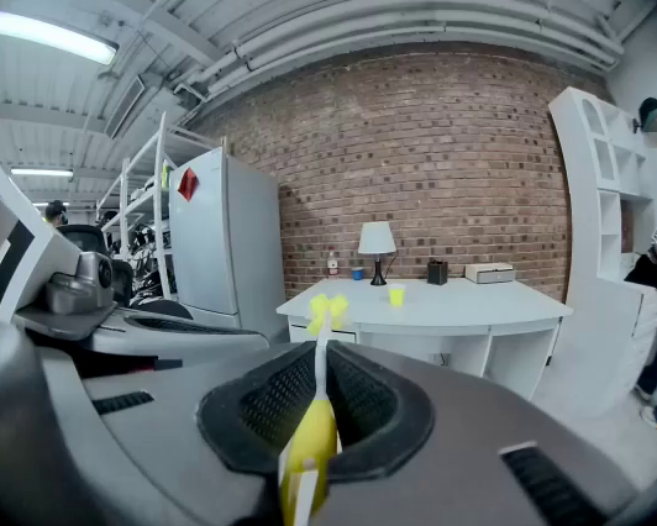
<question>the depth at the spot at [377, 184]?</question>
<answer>111.9cm</answer>
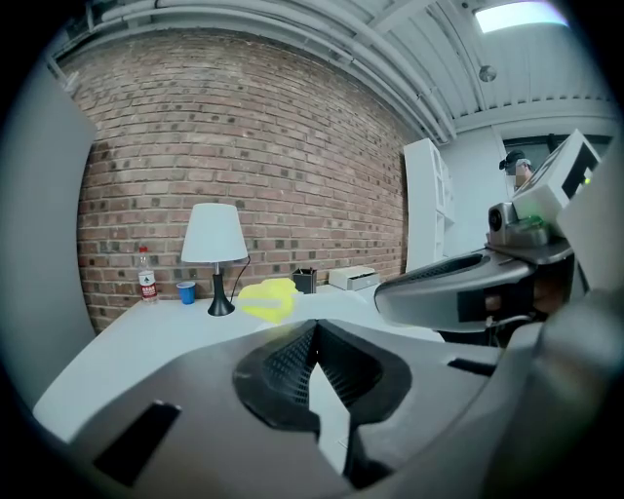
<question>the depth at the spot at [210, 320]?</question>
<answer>38.8cm</answer>
